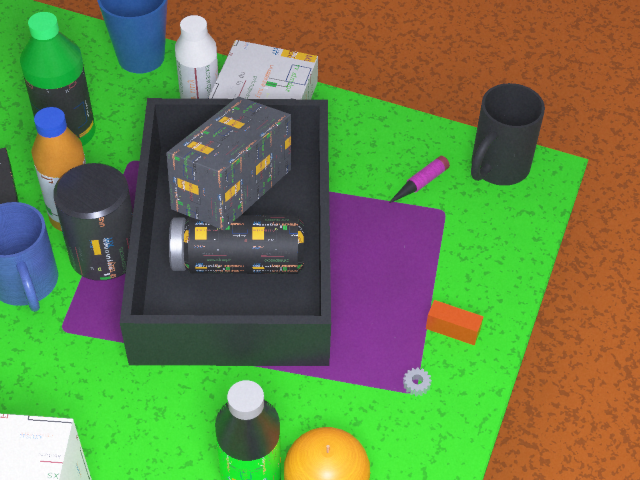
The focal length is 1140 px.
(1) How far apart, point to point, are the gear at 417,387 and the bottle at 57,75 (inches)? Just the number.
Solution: 20.0
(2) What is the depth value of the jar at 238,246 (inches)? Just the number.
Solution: 45.7
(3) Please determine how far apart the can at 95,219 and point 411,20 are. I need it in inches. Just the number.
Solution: 60.9
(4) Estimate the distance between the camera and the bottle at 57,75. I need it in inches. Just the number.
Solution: 48.2
